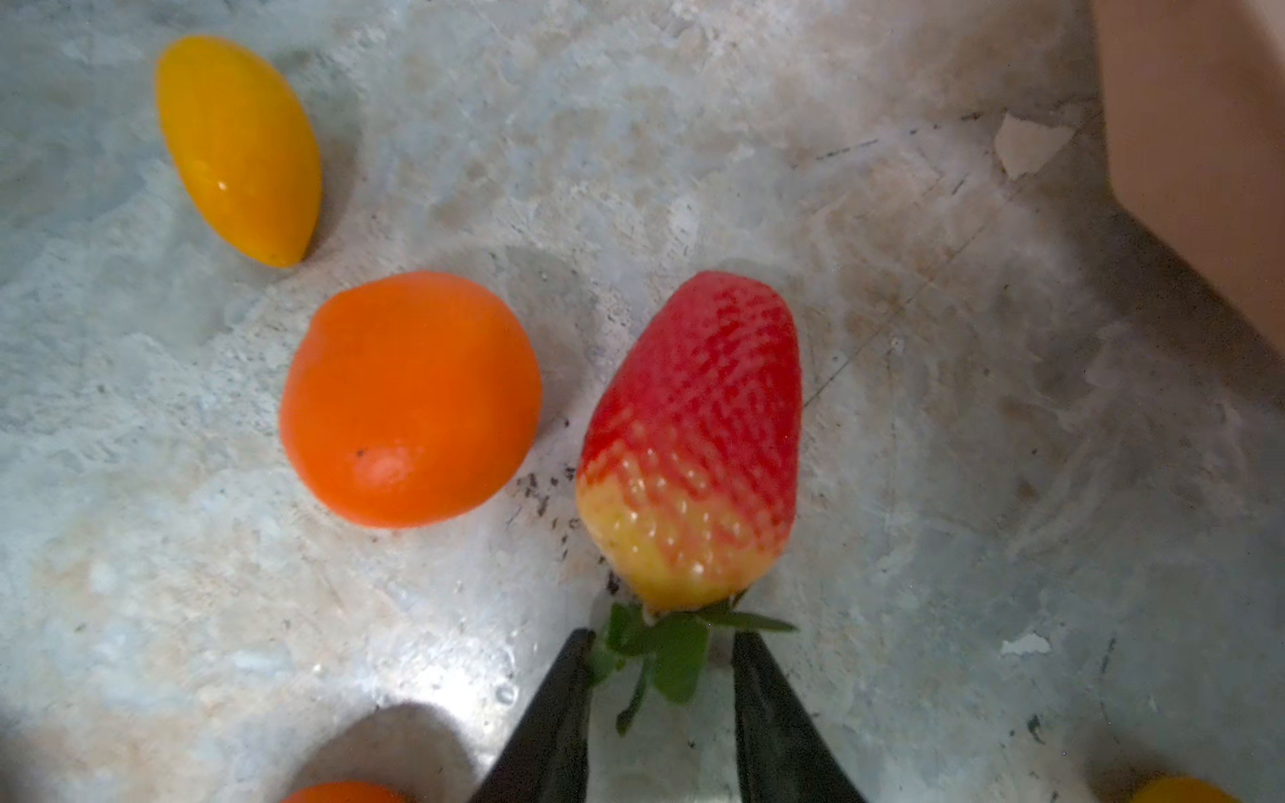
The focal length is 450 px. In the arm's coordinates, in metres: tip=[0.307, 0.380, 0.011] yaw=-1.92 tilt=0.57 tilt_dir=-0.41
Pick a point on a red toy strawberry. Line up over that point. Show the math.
Red toy strawberry: pixel (695, 445)
Where the gripper would land: (655, 647)
Gap right in the image ≈ 0.004 m
Gap up in the image ≈ 0.041 m
Image right, in the arm's axes = (cos(yaw), sin(yaw)) = (cos(-1.92), sin(-1.92)) = (-0.342, -0.940)
Image up, in the arm's axes = (-sin(yaw), cos(yaw)) = (0.940, -0.342)
Move = gap right · image right + gap up · image up = 0.004 · (-0.342, -0.940) + 0.041 · (0.940, -0.342) = (0.037, -0.018) m
New position = tip + move = (0.307, 0.380) + (0.037, -0.018) = (0.344, 0.362) m
Length of the move = √(0.037² + (-0.018)²) = 0.041 m
Lined up before the move (within 0.02 m)? 0.041 ≥ 0.02, so no
